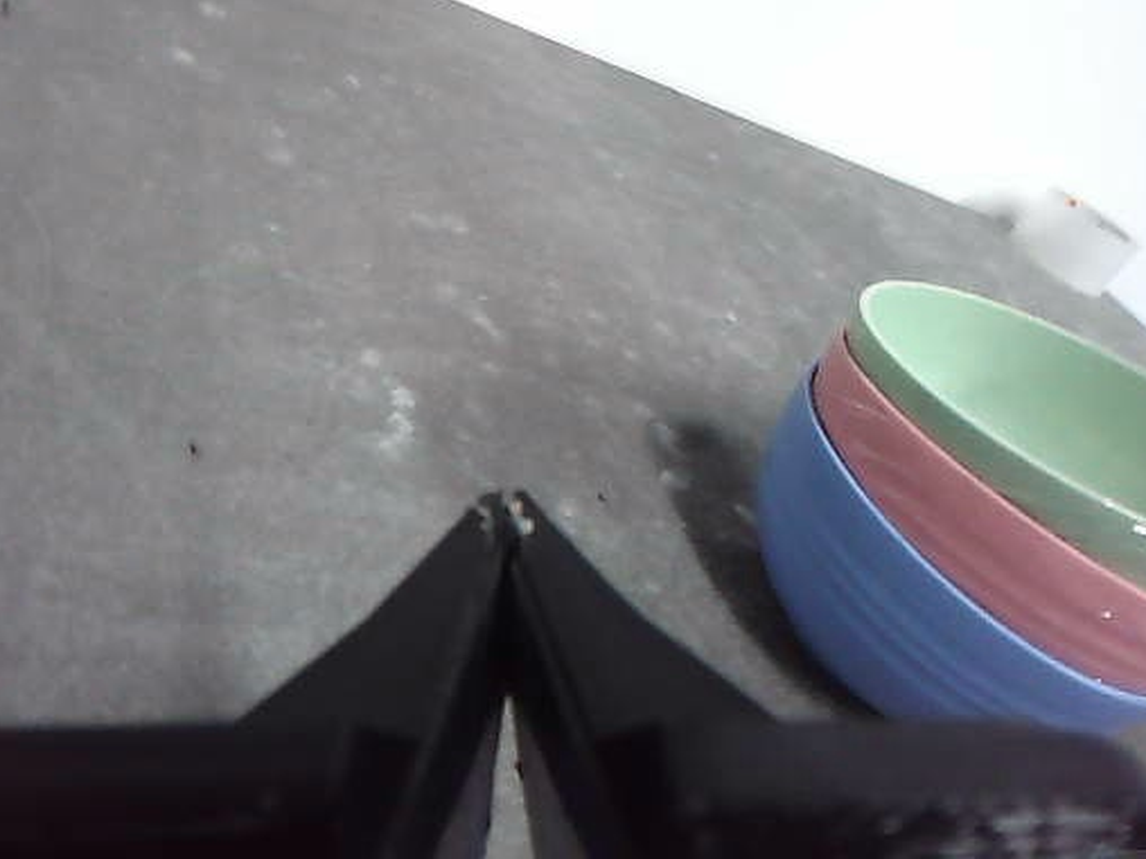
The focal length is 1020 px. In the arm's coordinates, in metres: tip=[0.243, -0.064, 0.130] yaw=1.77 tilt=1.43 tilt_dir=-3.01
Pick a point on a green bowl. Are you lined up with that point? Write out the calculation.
Green bowl: at (1027, 422)
Where the gripper would land if lowered straight down: below the picture
Error right in the picture: about 0.243 m
Error up in the picture: about 0.223 m
Picture right, in the arm's axes = (cos(yaw), sin(yaw)) = (cos(1.77), sin(1.77)) = (-0.198, 0.980)
Picture up, in the arm's axes = (-sin(yaw), cos(yaw)) = (-0.980, -0.198)
Move = error right * picture right + error up * picture up = 0.243 * (-0.198, 0.980) + 0.223 * (-0.980, -0.198) = (-0.267, 0.194) m
New position = tip + move = (0.243, -0.064) + (-0.267, 0.194) = (-0.024, 0.130) m
Length of the move = sqrt((-0.267)^2 + 0.194^2) = 0.330 m
Lined up (within 0.02 m)? 0.330 >= 0.02, so no
